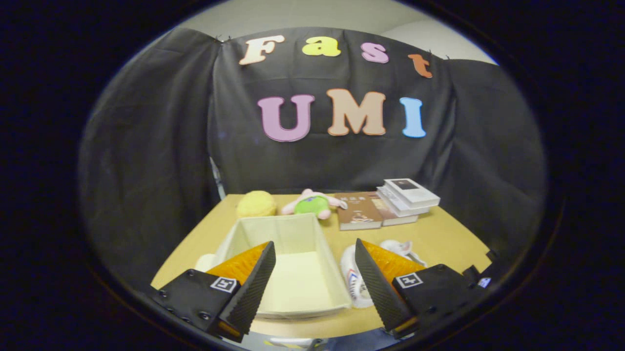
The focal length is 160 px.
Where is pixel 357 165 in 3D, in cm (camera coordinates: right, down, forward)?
(25.0, -10.9, 92.9)

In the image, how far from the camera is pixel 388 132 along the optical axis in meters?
0.848

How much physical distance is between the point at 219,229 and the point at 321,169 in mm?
656

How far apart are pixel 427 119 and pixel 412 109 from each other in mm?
141

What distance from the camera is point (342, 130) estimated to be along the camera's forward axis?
84.8cm

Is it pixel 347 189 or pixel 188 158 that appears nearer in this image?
pixel 188 158

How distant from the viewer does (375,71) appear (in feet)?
2.268

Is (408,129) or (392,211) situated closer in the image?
(392,211)

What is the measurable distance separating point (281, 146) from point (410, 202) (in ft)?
2.383

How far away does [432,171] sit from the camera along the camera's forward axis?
90.0cm

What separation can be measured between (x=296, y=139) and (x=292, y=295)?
2.685ft

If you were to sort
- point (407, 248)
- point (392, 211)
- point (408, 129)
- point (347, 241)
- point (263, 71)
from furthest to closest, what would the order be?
point (408, 129) > point (263, 71) > point (392, 211) > point (347, 241) > point (407, 248)

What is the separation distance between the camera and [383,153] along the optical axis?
89.6 cm

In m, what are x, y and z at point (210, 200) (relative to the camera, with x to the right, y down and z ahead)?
(-0.653, 0.134, 0.837)

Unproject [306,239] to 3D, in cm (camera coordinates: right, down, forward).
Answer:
(-2.4, 17.6, 40.0)

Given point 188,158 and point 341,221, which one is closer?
point 341,221

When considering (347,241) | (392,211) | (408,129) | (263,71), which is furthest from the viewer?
(408,129)

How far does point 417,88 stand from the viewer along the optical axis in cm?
71.1

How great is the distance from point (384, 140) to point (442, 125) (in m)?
0.503

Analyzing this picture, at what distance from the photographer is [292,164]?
0.916m

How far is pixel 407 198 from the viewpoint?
550mm

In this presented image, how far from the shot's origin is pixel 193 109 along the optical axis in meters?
0.605

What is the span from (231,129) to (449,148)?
145.1cm
